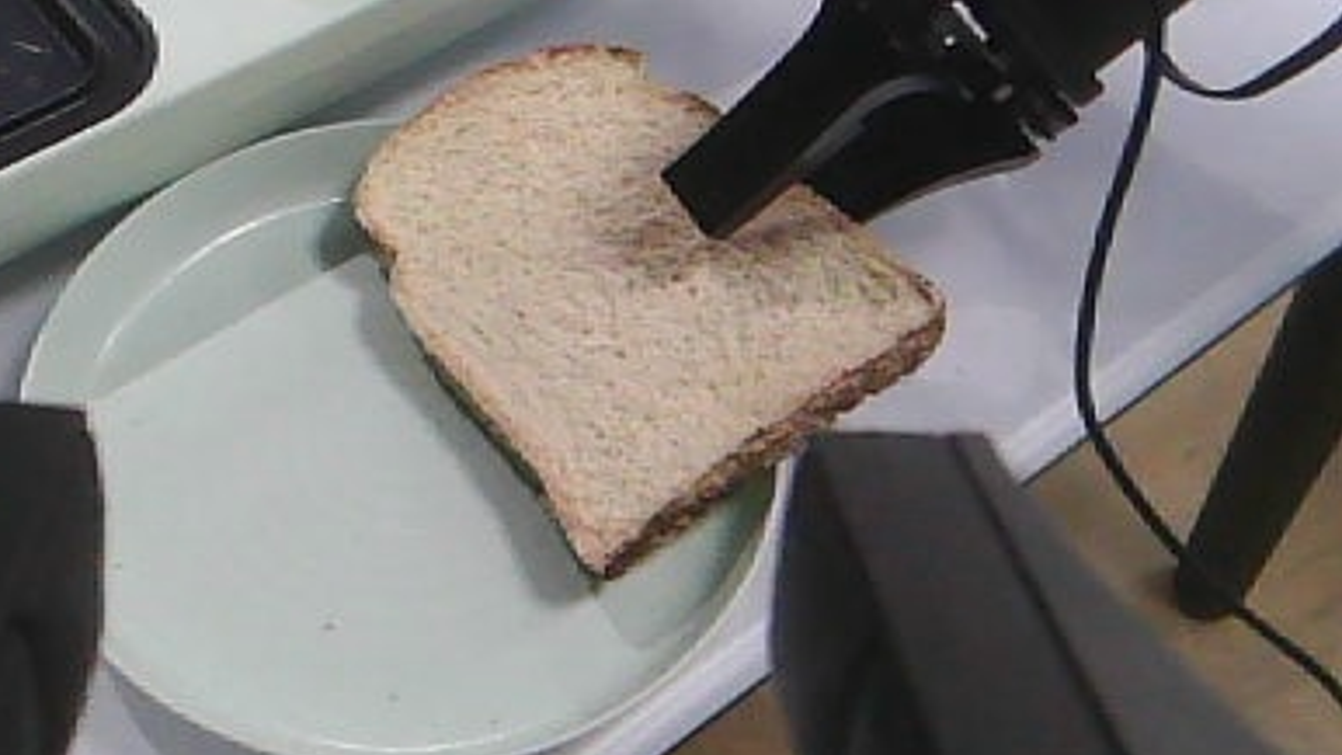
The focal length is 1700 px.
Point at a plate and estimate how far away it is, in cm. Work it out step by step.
Location: (342, 586)
Edge pixels: (94, 249), (599, 722)
Apparent size = sqrt((599 - 94)^2 + (722 - 249)^2) = 692 px
Physical size: about 17.2 cm
Depth = focal length * physical size / apparent size = 1700 * 17.2 / 692 = 42.3 cm
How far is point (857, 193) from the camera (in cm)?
43.1
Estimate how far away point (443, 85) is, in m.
0.518
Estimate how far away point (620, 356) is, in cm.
41.4
